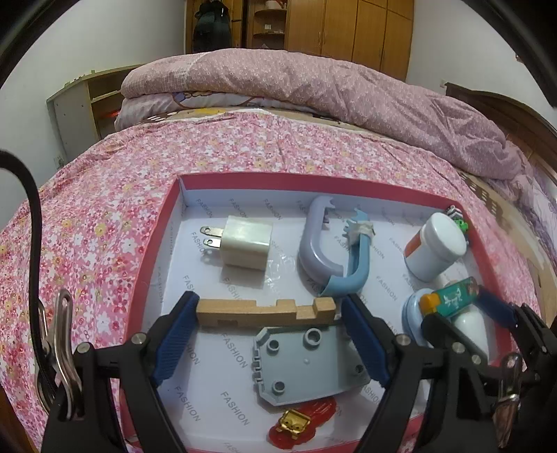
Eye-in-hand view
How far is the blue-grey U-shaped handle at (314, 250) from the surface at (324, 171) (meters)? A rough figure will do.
Close to 0.14 m.
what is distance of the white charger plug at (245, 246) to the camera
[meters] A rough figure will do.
The depth is 0.12 m.
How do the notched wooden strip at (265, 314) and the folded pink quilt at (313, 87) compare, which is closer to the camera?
Going with the notched wooden strip.
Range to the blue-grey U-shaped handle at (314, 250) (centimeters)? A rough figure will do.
13 cm or so.
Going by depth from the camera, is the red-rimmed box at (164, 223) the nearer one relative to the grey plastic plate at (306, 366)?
No
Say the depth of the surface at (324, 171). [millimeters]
Maybe 235 mm.
